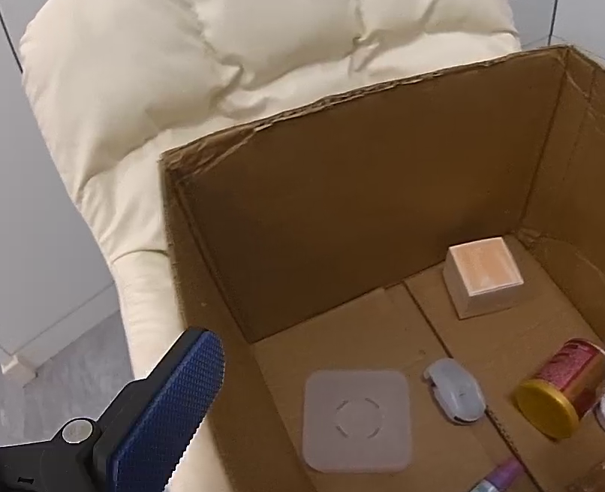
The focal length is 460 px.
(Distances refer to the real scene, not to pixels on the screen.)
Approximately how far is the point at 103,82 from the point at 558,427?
44.8 cm

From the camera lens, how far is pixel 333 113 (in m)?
0.26

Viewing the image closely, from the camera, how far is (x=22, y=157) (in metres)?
0.68

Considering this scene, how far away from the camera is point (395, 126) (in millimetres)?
279

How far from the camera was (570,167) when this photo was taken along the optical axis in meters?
0.33

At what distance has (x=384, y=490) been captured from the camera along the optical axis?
1.001 ft

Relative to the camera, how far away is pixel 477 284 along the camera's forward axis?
35.1cm

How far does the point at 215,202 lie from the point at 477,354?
245 millimetres

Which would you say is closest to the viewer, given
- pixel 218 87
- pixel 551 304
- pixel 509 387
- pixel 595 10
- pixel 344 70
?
pixel 509 387

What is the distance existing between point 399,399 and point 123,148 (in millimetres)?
299

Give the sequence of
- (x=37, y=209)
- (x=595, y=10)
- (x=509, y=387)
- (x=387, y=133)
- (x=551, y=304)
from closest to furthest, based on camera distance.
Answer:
(x=387, y=133), (x=509, y=387), (x=551, y=304), (x=37, y=209), (x=595, y=10)

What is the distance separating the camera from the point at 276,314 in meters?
0.38

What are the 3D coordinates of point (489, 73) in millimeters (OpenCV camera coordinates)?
(120, -113, 268)

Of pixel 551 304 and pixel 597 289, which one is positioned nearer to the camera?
pixel 597 289

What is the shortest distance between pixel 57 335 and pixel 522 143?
1.00 metres

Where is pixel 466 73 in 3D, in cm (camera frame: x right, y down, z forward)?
(10.1, -10.9, 26.4)

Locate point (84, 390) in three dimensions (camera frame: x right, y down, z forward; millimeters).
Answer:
(-487, 314, 890)

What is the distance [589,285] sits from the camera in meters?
0.35

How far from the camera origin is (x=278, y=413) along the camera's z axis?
0.35 metres

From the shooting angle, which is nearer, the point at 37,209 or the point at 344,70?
the point at 344,70

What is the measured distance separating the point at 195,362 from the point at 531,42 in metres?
1.58

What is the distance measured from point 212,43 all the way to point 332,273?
9.38 inches
